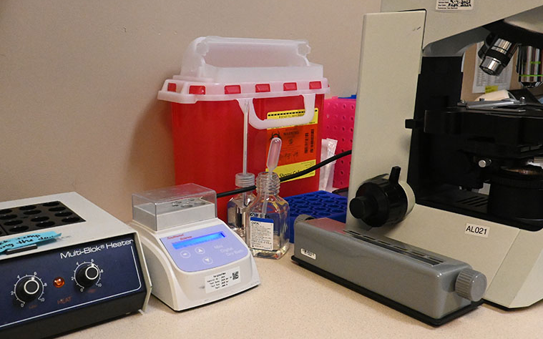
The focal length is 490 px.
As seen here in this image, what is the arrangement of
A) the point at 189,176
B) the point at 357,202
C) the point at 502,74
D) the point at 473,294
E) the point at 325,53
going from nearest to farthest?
the point at 473,294 < the point at 357,202 < the point at 189,176 < the point at 325,53 < the point at 502,74

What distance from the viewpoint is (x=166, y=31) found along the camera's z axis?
110cm

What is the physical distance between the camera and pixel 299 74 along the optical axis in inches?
46.0

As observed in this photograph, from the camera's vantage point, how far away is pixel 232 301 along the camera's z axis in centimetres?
80

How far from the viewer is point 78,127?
39.7 inches

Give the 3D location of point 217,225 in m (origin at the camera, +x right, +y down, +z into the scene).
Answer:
(-0.09, 0.10, 0.87)

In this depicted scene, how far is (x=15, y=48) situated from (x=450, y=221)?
848mm

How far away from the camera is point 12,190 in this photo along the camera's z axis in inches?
37.5

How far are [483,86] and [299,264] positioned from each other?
4.72 feet

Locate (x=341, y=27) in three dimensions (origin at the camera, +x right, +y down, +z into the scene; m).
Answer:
(0.21, -0.43, 1.48)

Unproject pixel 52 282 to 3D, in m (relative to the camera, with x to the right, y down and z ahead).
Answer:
(-0.30, 0.15, 0.66)

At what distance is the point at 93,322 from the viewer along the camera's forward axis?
71 cm

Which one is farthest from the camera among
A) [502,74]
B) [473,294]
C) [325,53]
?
[502,74]

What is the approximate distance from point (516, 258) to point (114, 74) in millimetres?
829

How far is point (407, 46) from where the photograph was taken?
35.4 inches

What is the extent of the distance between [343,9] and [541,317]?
102cm

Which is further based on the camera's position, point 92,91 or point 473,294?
point 92,91

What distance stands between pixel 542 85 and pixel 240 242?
6.80 ft

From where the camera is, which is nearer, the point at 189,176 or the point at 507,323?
the point at 507,323

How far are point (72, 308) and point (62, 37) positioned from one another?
0.55 m

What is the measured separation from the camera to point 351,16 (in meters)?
1.50

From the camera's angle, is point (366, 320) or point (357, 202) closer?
point (366, 320)

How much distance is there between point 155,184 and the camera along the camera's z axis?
1.14m
